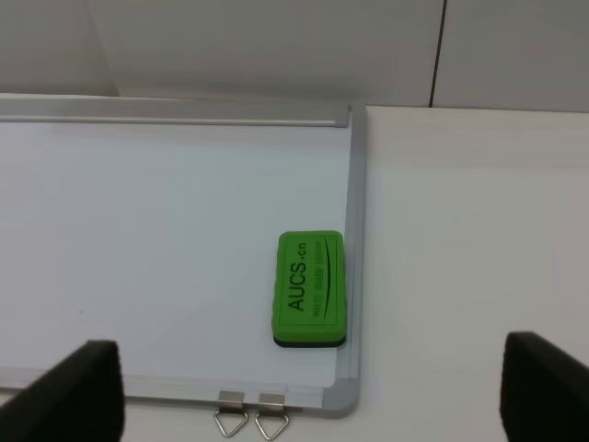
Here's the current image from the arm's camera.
Q: How much distance separates the camera from the surface at column 71, row 408?
A: 0.103 metres
Q: Along the viewing direction, how far away is the surface at column 576, row 318?
A: 0.442 metres
Q: How long would a straight line from the surface at column 576, row 318 to the surface at column 71, row 408 be?
A: 0.431 metres
Q: By how much does the camera's distance to the surface at column 256, row 156 exceed its distance to the surface at column 162, row 284?
A: 0.116 metres
Q: depth of the surface at column 583, row 48
A: 0.575 metres
